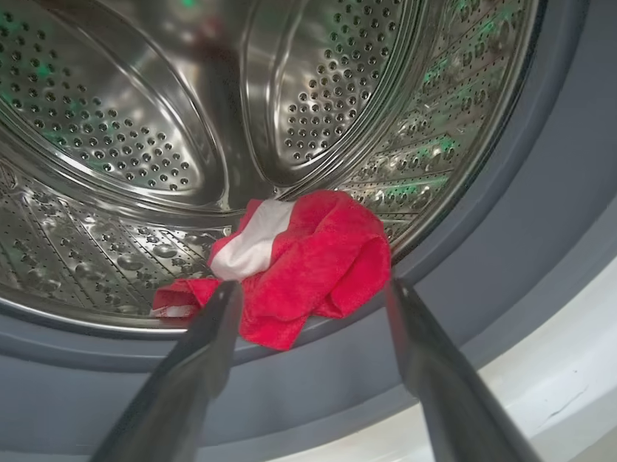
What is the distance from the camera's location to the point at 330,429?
186 millimetres

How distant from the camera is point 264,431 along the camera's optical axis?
0.628 ft

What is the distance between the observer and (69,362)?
0.659 feet

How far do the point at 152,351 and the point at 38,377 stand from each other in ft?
0.190

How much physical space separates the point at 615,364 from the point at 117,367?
0.266 metres

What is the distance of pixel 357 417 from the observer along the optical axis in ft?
0.604

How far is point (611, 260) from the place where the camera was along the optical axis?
12.2cm

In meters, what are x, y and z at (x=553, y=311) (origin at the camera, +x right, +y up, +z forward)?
(0.094, -0.031, 0.137)

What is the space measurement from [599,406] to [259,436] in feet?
0.597

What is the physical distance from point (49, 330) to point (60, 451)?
68 millimetres

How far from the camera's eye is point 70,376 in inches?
7.70

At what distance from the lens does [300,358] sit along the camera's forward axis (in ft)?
0.706

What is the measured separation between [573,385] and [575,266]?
0.096 metres

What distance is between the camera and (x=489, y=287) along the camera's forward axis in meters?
0.160

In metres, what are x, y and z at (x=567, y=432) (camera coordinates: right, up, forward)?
(0.144, -0.112, 0.197)

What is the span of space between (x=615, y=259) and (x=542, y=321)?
0.035 metres

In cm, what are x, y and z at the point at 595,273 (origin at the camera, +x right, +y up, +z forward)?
(10.1, -1.5, 12.5)

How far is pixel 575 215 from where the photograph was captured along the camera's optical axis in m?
0.124
